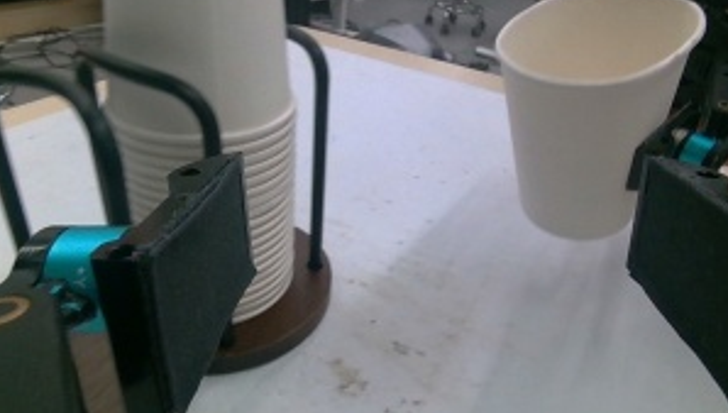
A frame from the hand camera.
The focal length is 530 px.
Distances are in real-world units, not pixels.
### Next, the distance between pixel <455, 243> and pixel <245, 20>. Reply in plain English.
19.7 centimetres

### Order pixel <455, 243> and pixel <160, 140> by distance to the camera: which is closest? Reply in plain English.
Looks like pixel <160, 140>.

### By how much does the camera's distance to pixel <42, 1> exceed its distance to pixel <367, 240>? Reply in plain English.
Just about 214.6 centimetres.

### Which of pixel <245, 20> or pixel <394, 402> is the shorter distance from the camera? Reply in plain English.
Should be pixel <245, 20>.

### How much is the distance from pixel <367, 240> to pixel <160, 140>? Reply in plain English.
roughly 15.8 centimetres

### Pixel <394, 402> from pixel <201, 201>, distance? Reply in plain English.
17.4 centimetres or so.

